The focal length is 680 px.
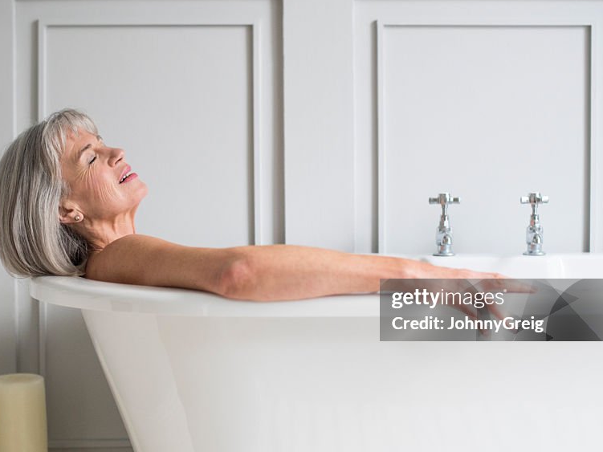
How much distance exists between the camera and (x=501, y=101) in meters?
1.85

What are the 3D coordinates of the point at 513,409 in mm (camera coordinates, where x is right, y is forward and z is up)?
(338, 1095, -293)

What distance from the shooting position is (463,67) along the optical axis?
184 centimetres

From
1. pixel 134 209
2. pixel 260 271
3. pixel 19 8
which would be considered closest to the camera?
pixel 260 271

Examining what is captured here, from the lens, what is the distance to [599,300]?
1.01 m

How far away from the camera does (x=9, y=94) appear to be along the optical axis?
5.87 ft

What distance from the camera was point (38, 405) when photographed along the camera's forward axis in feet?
5.29

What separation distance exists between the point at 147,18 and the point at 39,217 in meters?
0.82

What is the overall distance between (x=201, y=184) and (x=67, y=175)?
2.10 ft

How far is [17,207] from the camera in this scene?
1.16m

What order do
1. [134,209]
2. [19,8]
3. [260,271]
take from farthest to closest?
[19,8] → [134,209] → [260,271]

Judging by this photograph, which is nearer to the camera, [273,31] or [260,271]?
[260,271]

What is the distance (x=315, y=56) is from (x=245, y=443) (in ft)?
3.51

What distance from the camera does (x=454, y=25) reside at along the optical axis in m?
1.82

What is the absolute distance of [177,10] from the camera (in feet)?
5.90

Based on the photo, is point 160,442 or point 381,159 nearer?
point 160,442

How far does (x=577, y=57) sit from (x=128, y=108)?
1217 mm

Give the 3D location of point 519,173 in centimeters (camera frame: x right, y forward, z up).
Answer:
(59, 186, 14)

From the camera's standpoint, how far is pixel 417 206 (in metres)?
1.85

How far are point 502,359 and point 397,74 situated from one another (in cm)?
98

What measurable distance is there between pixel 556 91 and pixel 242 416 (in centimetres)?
128

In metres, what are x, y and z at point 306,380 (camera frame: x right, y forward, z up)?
(0.01, 1.08, -0.24)

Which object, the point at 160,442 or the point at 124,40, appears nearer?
the point at 160,442
